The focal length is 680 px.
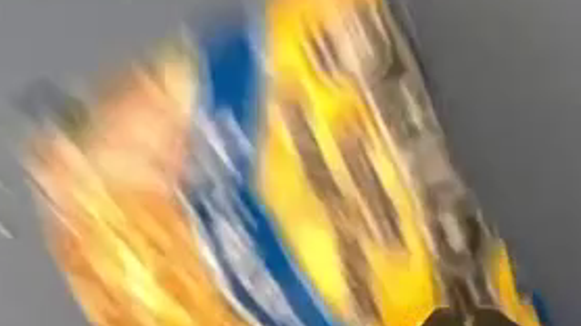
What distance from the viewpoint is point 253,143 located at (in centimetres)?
15.9

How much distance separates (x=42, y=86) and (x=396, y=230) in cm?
14.7

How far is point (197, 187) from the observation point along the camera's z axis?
16.2 centimetres

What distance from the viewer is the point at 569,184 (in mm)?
164

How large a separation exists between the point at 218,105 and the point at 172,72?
0.017m

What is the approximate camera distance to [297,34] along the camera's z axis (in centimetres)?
16.3

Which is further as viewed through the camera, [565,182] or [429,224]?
[565,182]

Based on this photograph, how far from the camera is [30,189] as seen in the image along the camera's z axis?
0.762 ft

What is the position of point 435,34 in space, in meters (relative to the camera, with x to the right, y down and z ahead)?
(0.041, -0.036, 0.188)

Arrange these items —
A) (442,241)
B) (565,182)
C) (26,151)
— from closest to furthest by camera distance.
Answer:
(442,241) < (565,182) < (26,151)

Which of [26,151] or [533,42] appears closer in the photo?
[533,42]

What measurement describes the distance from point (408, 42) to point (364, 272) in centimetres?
5.2

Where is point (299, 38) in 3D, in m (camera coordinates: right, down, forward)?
(0.003, -0.029, 0.162)

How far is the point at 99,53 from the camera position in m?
0.233

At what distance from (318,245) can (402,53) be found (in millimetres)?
47

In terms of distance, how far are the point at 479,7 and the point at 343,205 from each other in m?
0.076

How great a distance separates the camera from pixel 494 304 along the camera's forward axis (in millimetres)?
133

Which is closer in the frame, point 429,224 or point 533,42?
point 429,224

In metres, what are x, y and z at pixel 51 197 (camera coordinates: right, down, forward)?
(-0.058, 0.009, 0.179)

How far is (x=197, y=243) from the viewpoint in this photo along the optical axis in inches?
6.25

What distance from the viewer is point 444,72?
0.604 feet

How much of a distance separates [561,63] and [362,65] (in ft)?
0.189

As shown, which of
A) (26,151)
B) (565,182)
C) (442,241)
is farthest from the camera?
(26,151)
